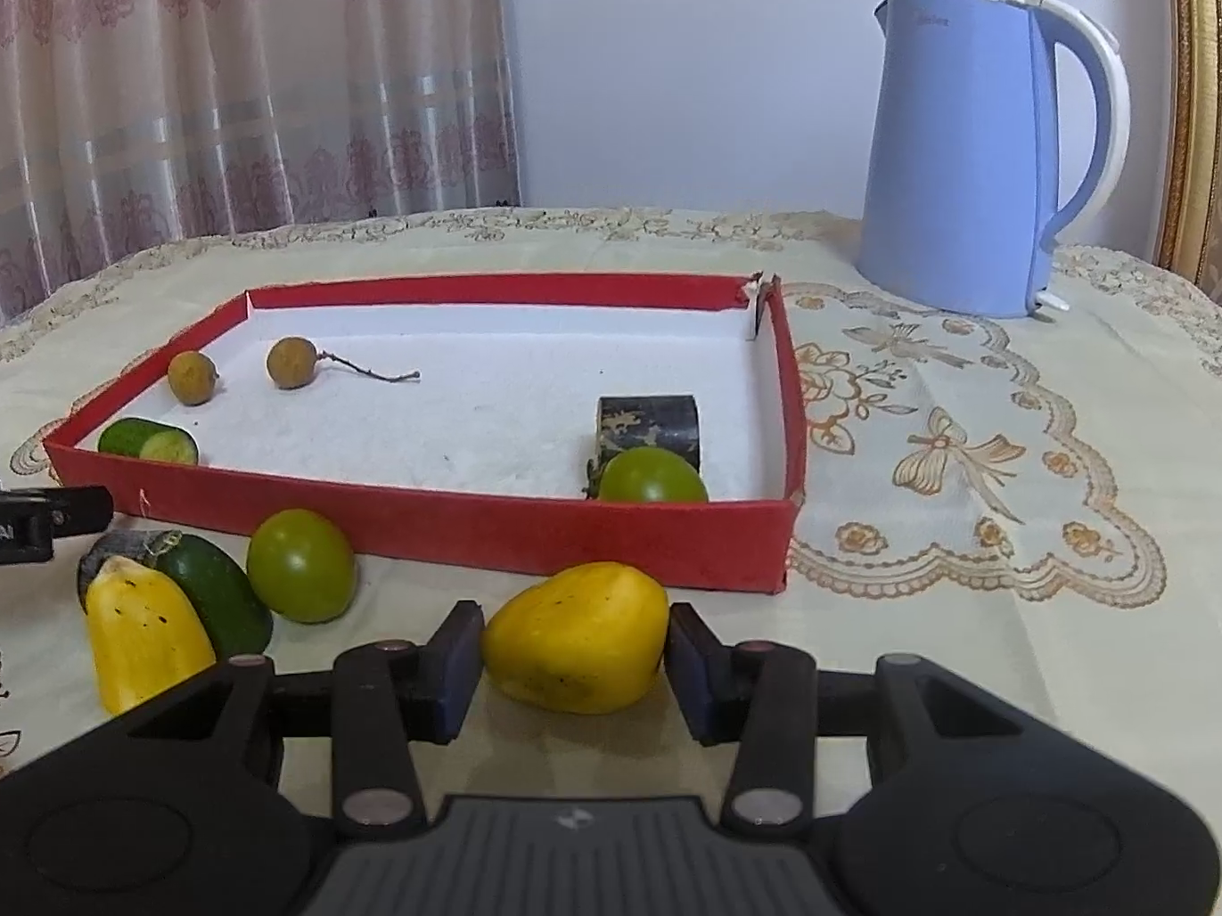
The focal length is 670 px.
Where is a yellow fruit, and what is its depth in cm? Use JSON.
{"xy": [580, 636], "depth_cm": 12.8}
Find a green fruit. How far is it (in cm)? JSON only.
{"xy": [652, 478], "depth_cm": 19.4}
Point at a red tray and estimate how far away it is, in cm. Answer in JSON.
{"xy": [451, 527], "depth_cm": 19.8}
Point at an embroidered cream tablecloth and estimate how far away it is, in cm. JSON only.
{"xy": [994, 443], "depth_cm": 25.4}
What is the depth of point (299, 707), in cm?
8.4
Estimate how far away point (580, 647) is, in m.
0.127
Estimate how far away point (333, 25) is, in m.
0.946
